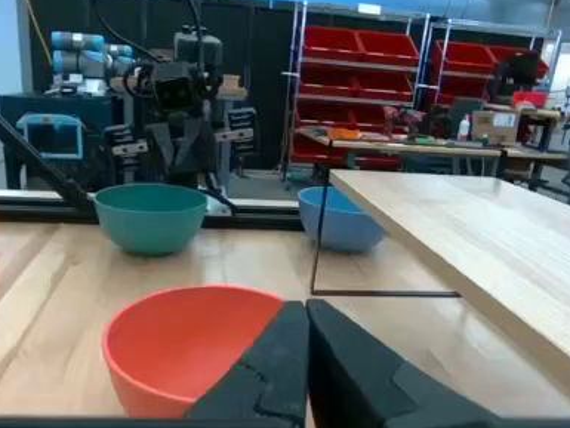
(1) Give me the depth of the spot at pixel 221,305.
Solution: 381 millimeters.
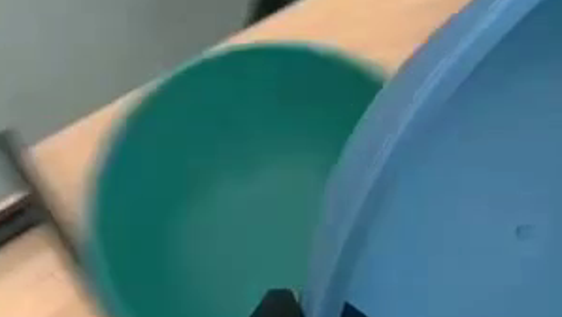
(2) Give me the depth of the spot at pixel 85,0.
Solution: 1452 millimeters.
